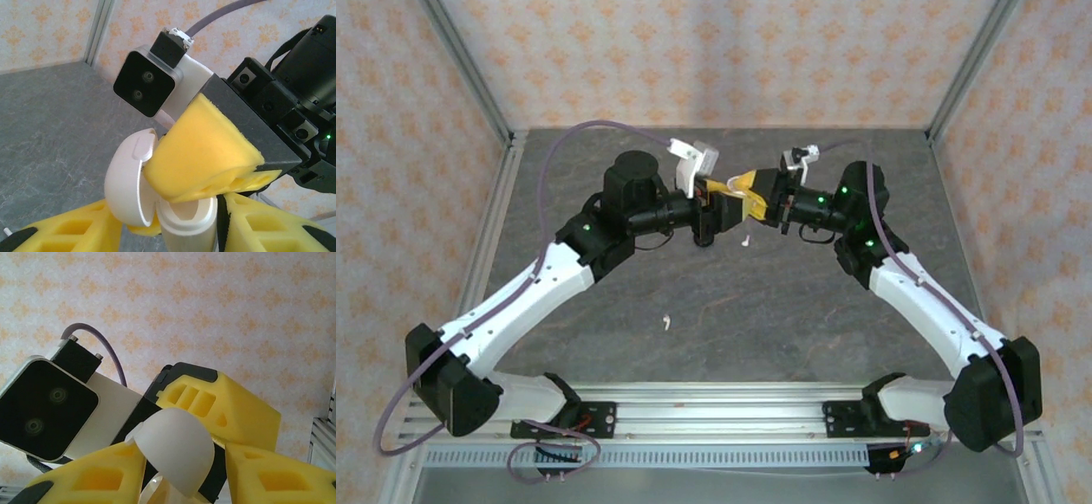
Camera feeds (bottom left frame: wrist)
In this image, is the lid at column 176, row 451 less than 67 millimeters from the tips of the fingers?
Yep
